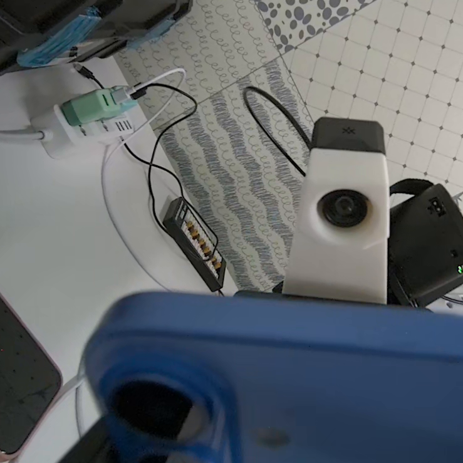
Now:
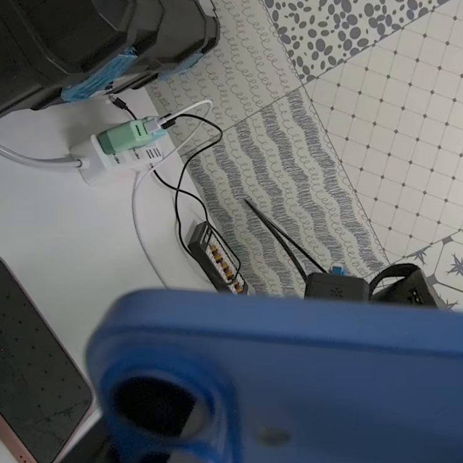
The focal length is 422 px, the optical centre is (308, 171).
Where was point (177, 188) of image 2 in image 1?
[150, 163]
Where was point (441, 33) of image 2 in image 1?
[422, 2]
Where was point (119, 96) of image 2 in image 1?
[84, 65]
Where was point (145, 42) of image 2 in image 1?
[110, 2]
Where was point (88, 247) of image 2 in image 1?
[54, 224]
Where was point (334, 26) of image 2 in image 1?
out of view
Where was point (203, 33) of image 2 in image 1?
out of view
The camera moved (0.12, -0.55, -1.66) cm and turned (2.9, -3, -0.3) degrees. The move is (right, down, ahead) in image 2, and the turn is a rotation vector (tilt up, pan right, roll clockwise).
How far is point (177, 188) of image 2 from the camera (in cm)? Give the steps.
In image 1: (150, 163)
Lens distortion: small
Without the rotation = (150, 163) rotated by (-2.9, 3, 0.3) degrees = (175, 184)
Parallax in y = 184 - 188 = -4 px, too small to triangulate
Depth by eye ~ 66.0 cm
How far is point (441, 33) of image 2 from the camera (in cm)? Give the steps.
In image 1: (422, 2)
Lens distortion: small, but non-square pixels can throw off triangulation
Depth by eye ~ 71.8 cm
